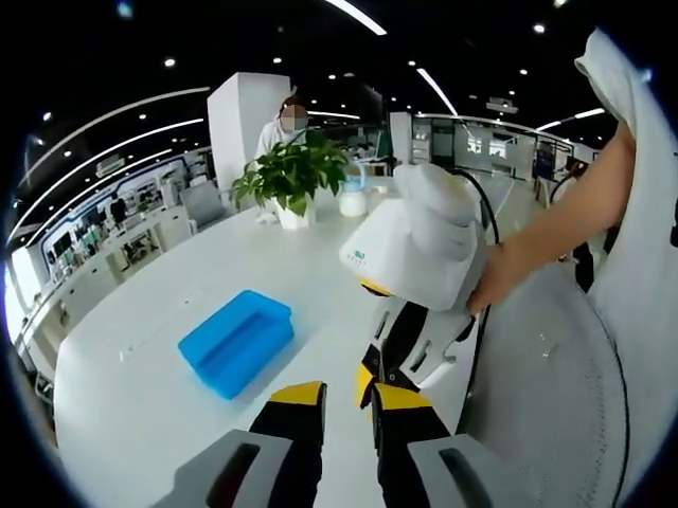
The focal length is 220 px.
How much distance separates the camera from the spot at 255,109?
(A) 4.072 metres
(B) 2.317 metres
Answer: (B) 2.317 metres
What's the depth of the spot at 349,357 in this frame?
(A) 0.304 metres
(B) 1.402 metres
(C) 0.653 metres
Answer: (A) 0.304 metres
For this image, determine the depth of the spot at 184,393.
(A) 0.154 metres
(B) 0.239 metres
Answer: (B) 0.239 metres
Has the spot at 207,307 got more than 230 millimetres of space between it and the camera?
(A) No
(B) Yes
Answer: (B) Yes
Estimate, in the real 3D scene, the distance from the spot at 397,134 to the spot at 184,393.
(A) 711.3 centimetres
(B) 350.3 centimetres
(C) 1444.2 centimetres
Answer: (A) 711.3 centimetres
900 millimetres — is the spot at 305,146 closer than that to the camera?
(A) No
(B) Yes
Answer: (B) Yes
